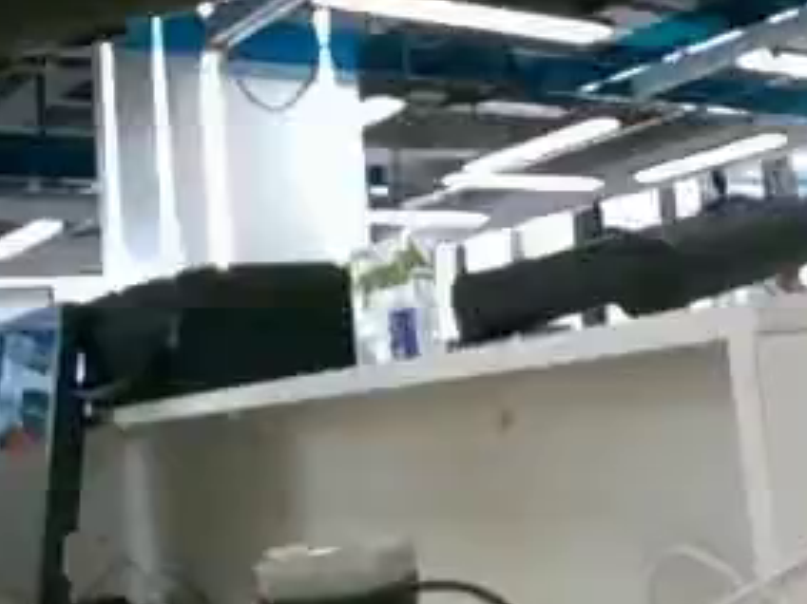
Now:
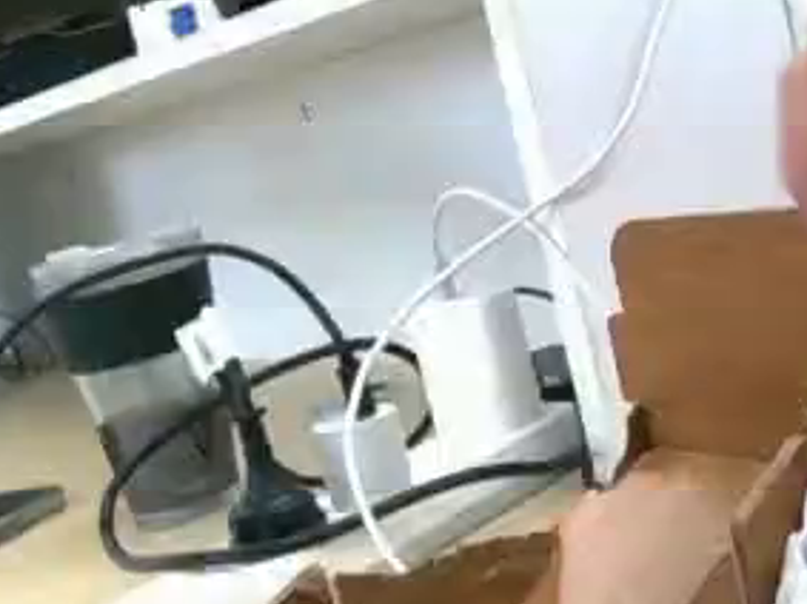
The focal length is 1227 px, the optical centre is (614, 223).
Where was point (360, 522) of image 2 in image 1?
out of view
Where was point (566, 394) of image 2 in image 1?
out of view
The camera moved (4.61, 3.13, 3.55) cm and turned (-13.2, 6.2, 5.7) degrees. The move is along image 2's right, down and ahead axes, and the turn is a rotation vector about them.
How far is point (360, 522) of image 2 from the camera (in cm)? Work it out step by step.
Match in image 1: out of view, so can't triangulate
Depth ≈ 45.5 cm
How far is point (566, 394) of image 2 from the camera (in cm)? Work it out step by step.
Match in image 1: out of view, so can't triangulate
Depth ≈ 57.1 cm
